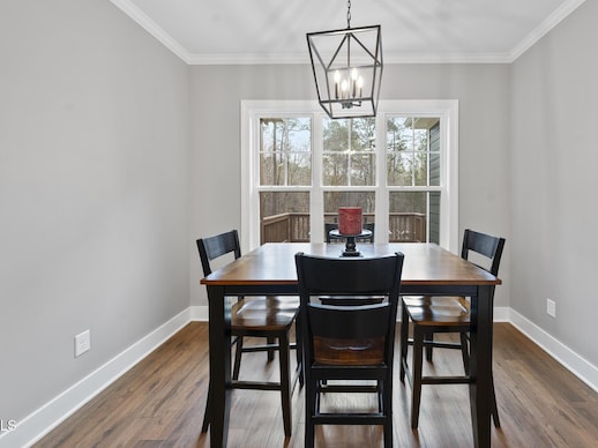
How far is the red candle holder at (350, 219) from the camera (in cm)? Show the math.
Endpoints: (350, 206), (350, 236)
Real size ≈ 16.9 cm
Size in the image = 236 - 206 = 30 px
Focal length ≈ 370 px
Depth = focal length × real size / size in the image = 370 × 16.9 / 30 = 208.4 cm
